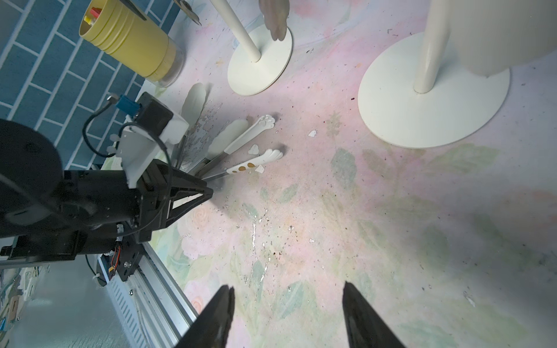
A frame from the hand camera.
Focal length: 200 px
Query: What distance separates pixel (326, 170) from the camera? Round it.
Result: ~10 inches
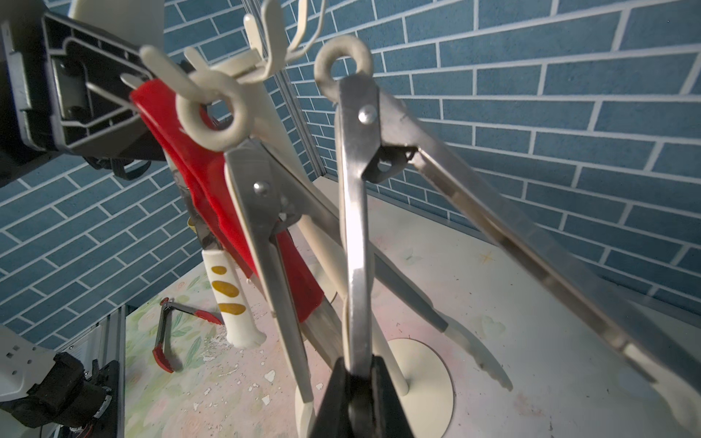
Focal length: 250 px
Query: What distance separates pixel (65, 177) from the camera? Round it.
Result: ~22 inches
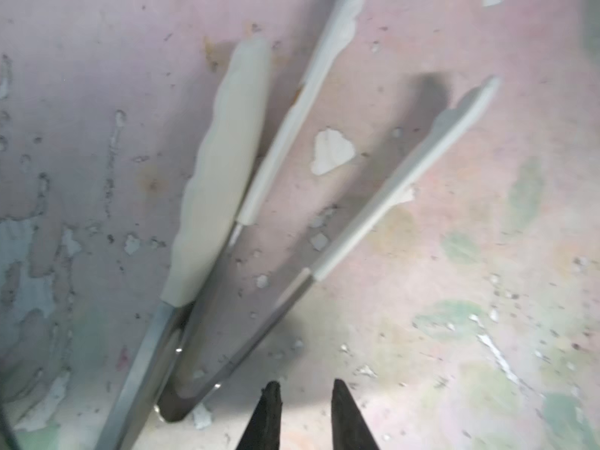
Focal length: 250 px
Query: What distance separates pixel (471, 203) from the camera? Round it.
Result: ~5 inches
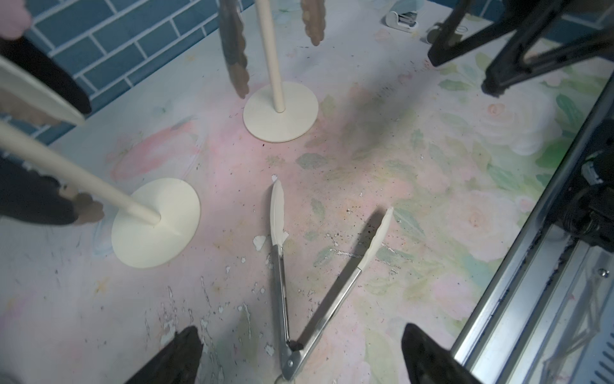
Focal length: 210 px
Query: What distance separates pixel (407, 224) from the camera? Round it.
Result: ~12 inches
